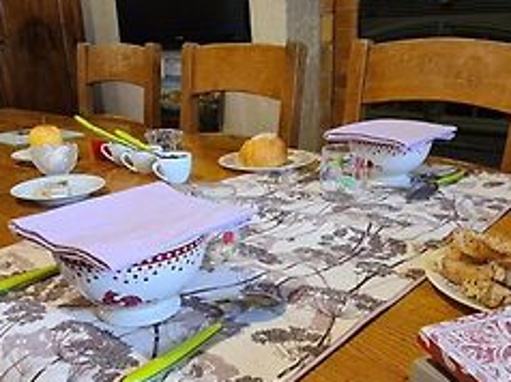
the napkin at (129,224) distance to camera ... 59.4 centimetres
